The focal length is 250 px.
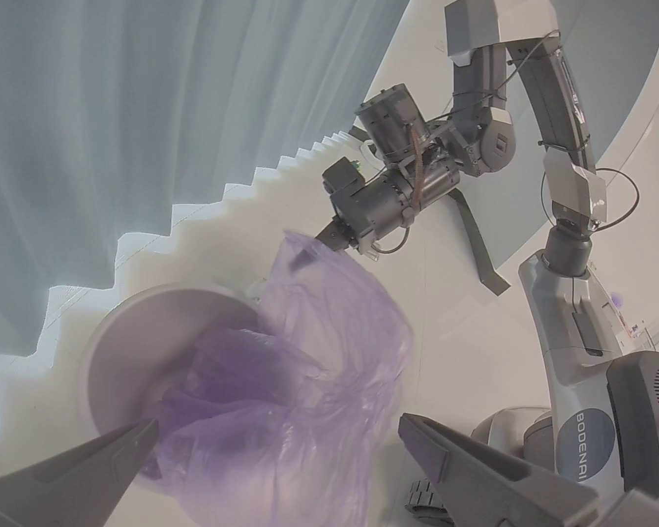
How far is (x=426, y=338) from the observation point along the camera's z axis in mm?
786

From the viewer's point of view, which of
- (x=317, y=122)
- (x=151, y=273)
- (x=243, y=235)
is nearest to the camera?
(x=151, y=273)

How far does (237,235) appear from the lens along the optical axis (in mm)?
744

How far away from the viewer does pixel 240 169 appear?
779 mm

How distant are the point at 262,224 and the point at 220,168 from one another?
0.23 meters

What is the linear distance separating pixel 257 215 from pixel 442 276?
0.81m

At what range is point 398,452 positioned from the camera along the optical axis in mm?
500

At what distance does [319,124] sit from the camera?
126.0 cm

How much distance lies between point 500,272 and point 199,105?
4.773 ft

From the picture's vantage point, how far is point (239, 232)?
75.6 centimetres

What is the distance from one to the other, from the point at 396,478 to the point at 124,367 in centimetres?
58.6

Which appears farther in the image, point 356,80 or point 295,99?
point 356,80

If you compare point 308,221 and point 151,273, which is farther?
point 308,221

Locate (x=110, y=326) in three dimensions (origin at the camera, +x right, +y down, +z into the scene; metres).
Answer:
(-0.222, 0.061, 0.194)

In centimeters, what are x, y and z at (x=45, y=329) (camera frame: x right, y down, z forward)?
(-55.5, 11.6, 29.6)

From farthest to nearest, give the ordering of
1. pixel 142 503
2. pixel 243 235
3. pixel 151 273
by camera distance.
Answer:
pixel 243 235, pixel 151 273, pixel 142 503

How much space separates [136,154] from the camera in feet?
1.36

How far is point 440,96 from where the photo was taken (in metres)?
1.78

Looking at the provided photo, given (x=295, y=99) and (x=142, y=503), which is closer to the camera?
(x=142, y=503)

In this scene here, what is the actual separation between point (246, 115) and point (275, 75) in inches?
5.66

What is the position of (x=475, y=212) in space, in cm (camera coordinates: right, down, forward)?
(104.2, -37.2, 175.2)

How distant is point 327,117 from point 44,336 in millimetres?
1511

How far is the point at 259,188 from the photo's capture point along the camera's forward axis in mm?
956
